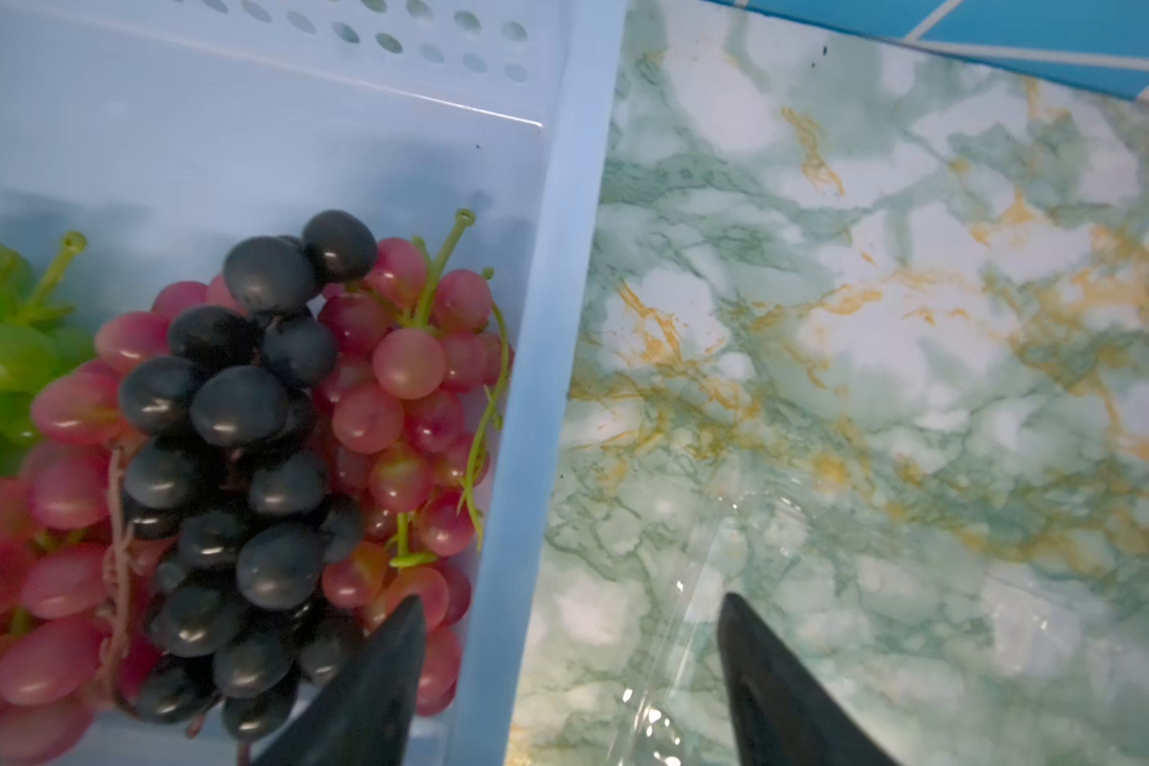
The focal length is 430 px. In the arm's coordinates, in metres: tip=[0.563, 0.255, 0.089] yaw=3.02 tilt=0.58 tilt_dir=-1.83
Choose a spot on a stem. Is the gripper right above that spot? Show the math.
Stem: at (436, 275)
Spot straight below the gripper: (545, 540)
Gap right in the image ≈ -0.037 m
Gap up in the image ≈ 0.084 m
Image right, in the arm's axes = (cos(yaw), sin(yaw)) = (cos(3.02), sin(3.02)) = (-0.993, 0.121)
Image up, in the arm's axes = (-sin(yaw), cos(yaw)) = (-0.121, -0.993)
Move = gap right · image right + gap up · image up = -0.037 · (-0.993, 0.121) + 0.084 · (-0.121, -0.993) = (0.027, -0.088) m
Goal = tip + move = (0.563, 0.255) + (0.027, -0.088) = (0.590, 0.167) m
Length of the move = √(0.027² + (-0.088)²) = 0.092 m
Lined up (within 0.02 m)? 0.092 ≥ 0.02, so no
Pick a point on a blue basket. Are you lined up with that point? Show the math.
Blue basket: at (168, 126)
Spot straight below the gripper: (545, 540)
Gap right in the image ≈ -0.142 m
Gap up in the image ≈ 0.141 m
Image right, in the arm's axes = (cos(yaw), sin(yaw)) = (cos(3.02), sin(3.02)) = (-0.993, 0.121)
Image up, in the arm's axes = (-sin(yaw), cos(yaw)) = (-0.121, -0.993)
Move = gap right · image right + gap up · image up = -0.142 · (-0.993, 0.121) + 0.141 · (-0.121, -0.993) = (0.124, -0.157) m
Goal = tip + move = (0.563, 0.255) + (0.124, -0.157) = (0.687, 0.098) m
Length of the move = √(0.124² + (-0.157)²) = 0.200 m
Lined up (within 0.02 m)? 0.200 ≥ 0.02, so no
